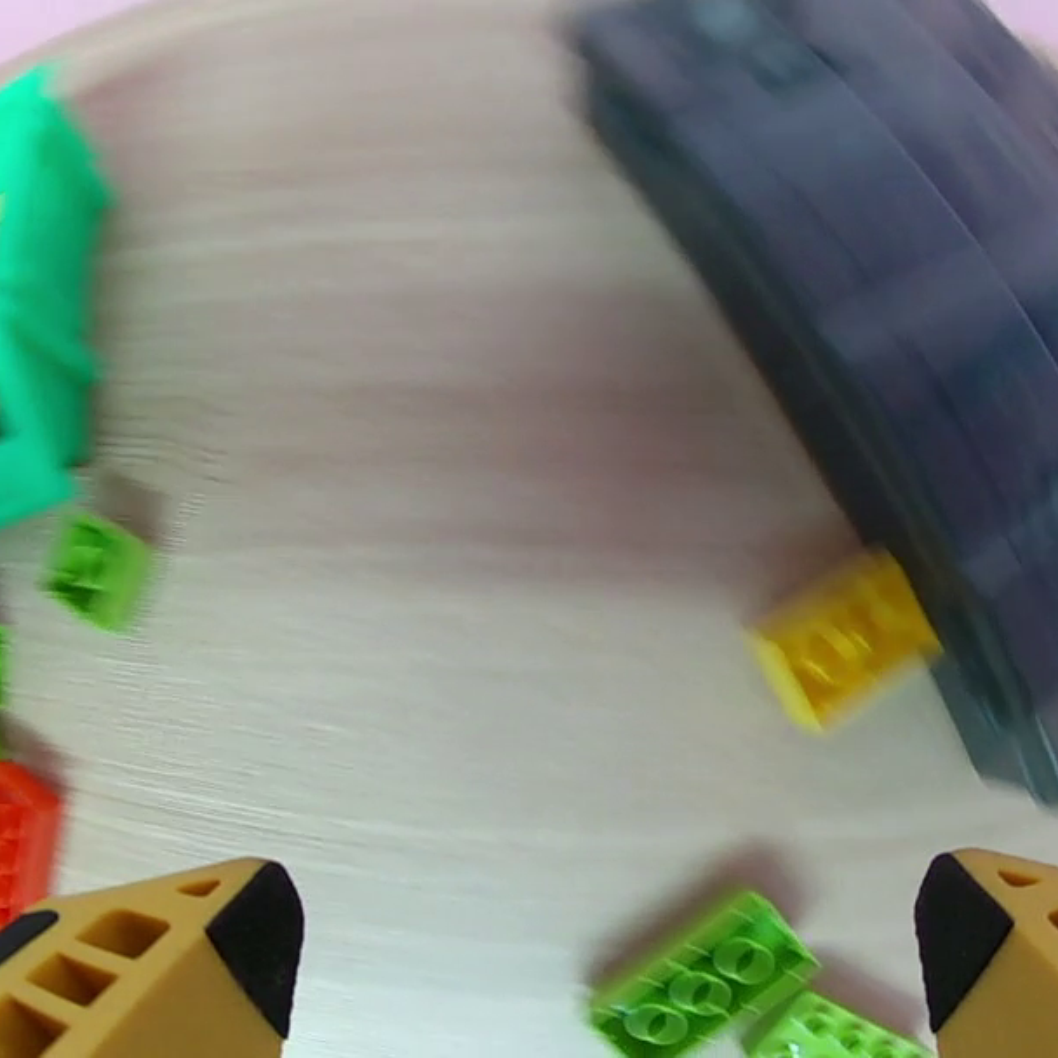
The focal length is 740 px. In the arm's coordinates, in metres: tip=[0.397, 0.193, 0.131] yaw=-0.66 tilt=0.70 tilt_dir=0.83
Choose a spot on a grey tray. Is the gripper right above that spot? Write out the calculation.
Grey tray: at (959, 385)
Going straight down, the gripper lands at: (582, 803)
Offset right in the image ≈ 0.100 m
Offset up in the image ≈ 0.108 m
Image right, in the arm's axes = (cos(yaw), sin(yaw)) = (cos(-0.66), sin(-0.66)) = (0.790, -0.613)
Image up, in the arm's axes = (-sin(yaw), cos(yaw)) = (0.613, 0.790)
Move = offset right × image right + offset up × image up = 0.100 × (0.790, -0.613) + 0.108 × (0.613, 0.790) = (0.145, 0.024) m
Target = tip + move = (0.397, 0.193) + (0.145, 0.024) = (0.542, 0.217) m
Distance to move = √(0.145² + 0.024²) = 0.147 m
Lined up (within 0.02 m)? 0.147 ≥ 0.02, so no
